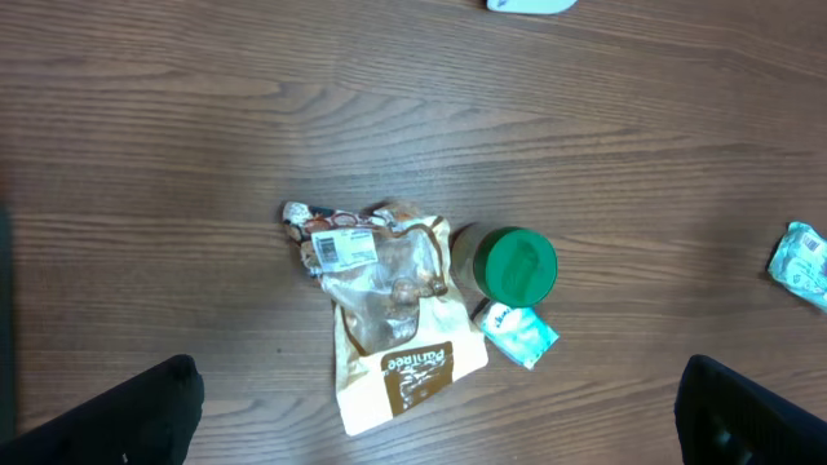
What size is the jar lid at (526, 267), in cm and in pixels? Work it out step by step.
Real size ≈ 6.8 cm
Edges: (474, 267), (556, 267)
Size in pixels = 556 - 474 = 82 px
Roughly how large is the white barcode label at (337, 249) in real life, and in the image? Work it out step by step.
Real size ≈ 4.8 cm
Edges: (317, 254), (374, 242)
Size in pixels = √((374 - 317)² + (254 - 242)²) = 58 px
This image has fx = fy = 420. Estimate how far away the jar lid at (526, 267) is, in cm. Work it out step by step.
Distance = focal length × real size / size in pixels = 420 × 6.8 / 82 = 34.8 cm
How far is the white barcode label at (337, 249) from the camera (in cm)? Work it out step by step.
Distance = focal length × real size / size in pixels = 420 × 4.8 / 58 = 34.8 cm
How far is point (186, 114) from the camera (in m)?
0.35
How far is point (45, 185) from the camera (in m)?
0.33
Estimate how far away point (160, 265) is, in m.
0.35
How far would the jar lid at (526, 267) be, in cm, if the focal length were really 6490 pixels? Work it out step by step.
Distance = focal length × real size / size in pixels = 6490 × 6.8 / 82 = 538.2 cm
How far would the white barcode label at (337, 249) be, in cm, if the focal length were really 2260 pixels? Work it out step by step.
Distance = focal length × real size / size in pixels = 2260 × 4.8 / 58 = 187.0 cm
